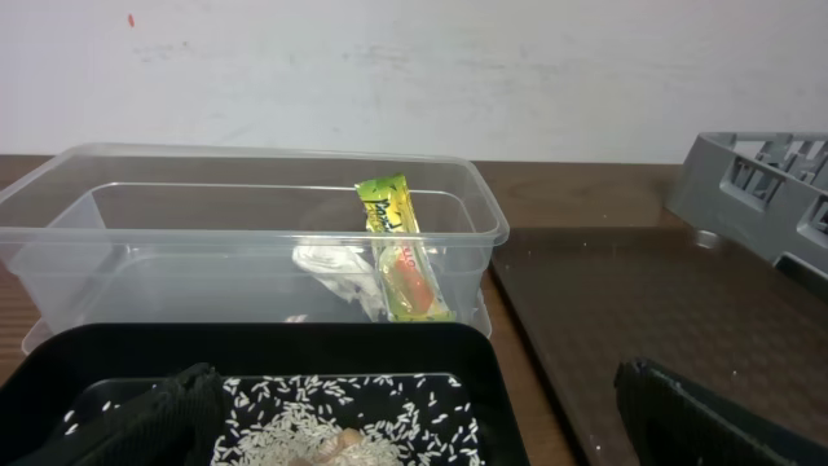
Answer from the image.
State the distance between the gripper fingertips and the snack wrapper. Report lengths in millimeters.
About 182 millimeters.

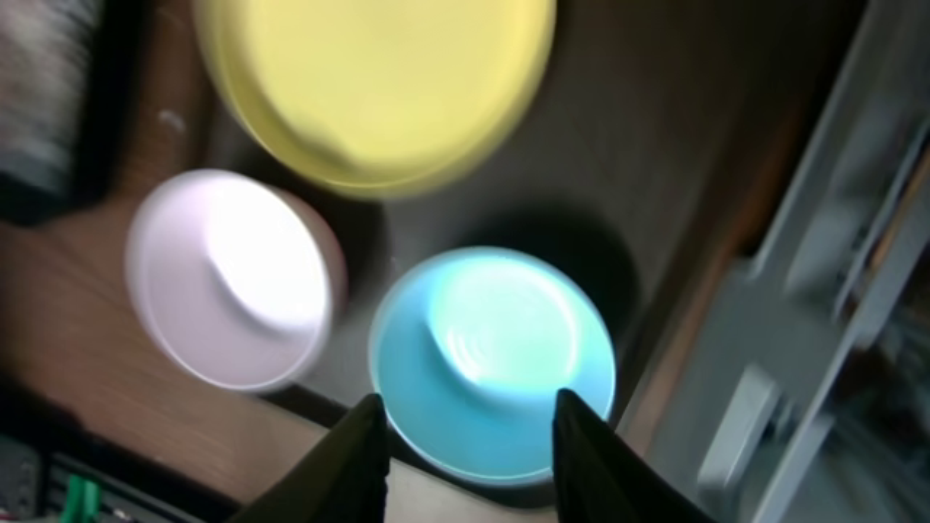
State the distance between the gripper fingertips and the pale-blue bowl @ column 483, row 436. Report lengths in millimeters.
About 175 millimeters.

